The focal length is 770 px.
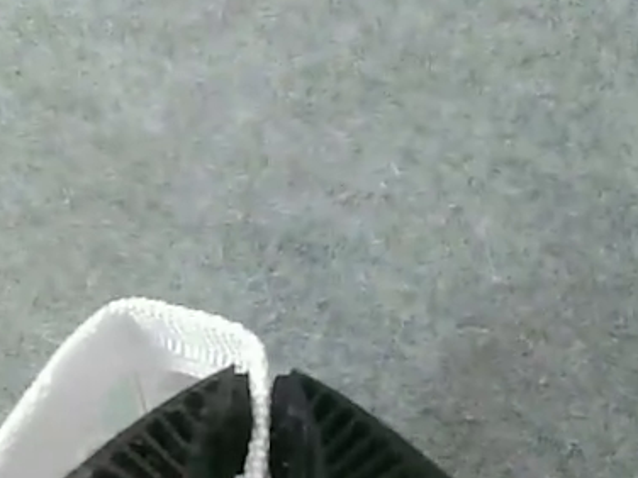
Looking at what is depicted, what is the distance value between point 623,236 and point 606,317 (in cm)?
3.2

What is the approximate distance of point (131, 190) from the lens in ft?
1.029

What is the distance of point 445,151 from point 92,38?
0.502 ft

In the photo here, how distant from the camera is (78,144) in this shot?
1.045 ft

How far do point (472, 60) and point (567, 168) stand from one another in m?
0.057

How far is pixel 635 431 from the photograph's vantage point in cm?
28.3

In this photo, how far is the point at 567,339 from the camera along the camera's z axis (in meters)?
0.290

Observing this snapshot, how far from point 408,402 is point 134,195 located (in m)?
0.137

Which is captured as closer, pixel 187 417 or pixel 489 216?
pixel 187 417

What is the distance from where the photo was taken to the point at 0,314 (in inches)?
12.21

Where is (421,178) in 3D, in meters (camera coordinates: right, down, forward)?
(0.040, -0.024, 0.304)

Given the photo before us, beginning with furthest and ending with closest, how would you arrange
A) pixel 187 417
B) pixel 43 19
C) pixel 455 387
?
1. pixel 43 19
2. pixel 455 387
3. pixel 187 417

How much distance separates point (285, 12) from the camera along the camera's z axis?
32.0cm

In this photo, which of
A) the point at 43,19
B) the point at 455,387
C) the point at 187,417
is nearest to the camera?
the point at 187,417

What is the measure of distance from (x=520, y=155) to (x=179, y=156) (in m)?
0.135

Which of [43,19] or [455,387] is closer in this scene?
[455,387]

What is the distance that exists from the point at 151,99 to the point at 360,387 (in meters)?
0.144

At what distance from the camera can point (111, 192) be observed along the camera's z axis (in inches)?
12.37

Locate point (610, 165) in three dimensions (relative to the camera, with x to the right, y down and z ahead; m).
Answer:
(0.112, -0.028, 0.300)

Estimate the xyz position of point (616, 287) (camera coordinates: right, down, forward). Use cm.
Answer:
(11.3, 1.8, 29.2)

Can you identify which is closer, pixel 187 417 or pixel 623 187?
pixel 187 417

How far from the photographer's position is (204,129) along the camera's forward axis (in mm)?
315

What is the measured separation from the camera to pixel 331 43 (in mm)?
316
